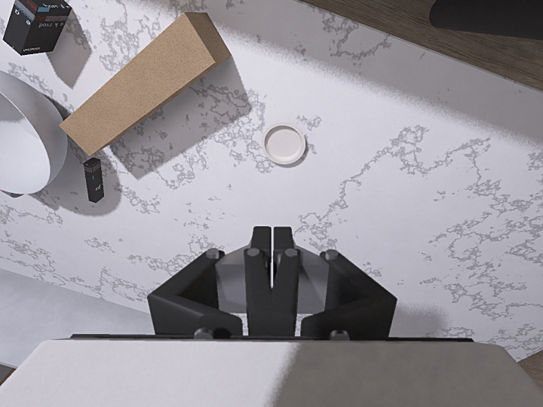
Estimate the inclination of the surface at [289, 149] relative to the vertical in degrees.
90°
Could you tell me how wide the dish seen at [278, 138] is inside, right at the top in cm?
5.9 cm
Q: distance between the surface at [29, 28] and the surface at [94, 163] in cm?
21.0 cm
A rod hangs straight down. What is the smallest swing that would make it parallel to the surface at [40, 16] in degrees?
0°
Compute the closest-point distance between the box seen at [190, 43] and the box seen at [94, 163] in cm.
6.5 cm
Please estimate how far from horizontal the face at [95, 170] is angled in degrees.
88°
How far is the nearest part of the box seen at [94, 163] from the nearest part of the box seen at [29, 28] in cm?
17.0 cm
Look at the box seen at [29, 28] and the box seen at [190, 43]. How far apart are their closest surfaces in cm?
8.7 cm
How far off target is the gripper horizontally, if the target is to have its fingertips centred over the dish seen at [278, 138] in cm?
7.6 cm
